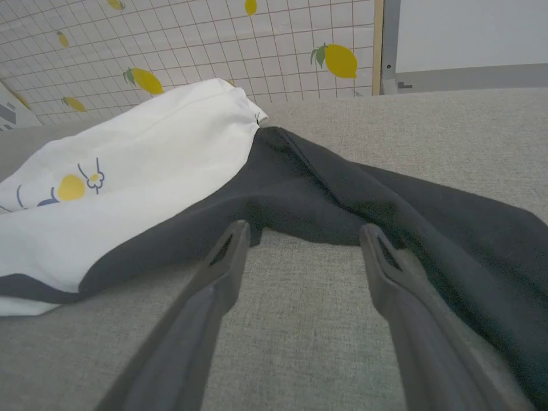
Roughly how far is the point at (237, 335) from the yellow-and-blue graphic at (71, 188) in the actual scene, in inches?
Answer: roughly 7.3 inches
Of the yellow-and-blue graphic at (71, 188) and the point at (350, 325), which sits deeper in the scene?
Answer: the yellow-and-blue graphic at (71, 188)
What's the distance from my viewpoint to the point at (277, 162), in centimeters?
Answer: roughly 21.6 centimeters
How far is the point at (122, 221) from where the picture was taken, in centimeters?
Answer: roughly 20.0 centimeters
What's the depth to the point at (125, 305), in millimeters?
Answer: roughly 169 millimeters
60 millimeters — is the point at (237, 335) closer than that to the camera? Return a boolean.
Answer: false
